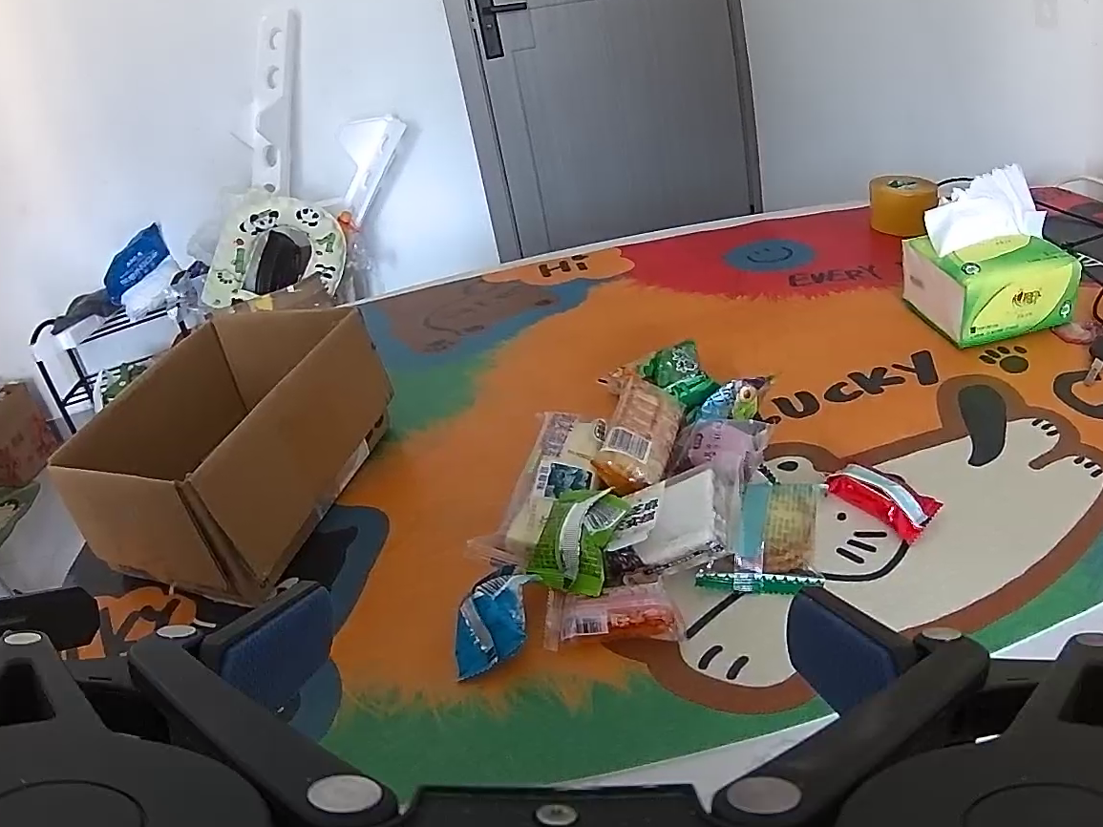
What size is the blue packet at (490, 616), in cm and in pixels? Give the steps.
Physical span ≈ 4.7 cm
Edges: (489, 670), (491, 572)
Span in pixels = √((491 − 489)² + (670 − 572)²) = 98 px
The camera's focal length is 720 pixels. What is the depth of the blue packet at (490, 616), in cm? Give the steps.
Distance = focal length × physical span / span in pixels = 720 × 4.7 / 98 = 34.5 cm
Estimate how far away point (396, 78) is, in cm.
188.5
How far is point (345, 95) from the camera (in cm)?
188.8
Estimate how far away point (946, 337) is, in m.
0.505
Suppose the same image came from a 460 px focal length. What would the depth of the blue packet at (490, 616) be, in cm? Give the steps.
Distance = focal length × physical span / span in pixels = 460 × 4.7 / 98 = 22.1 cm
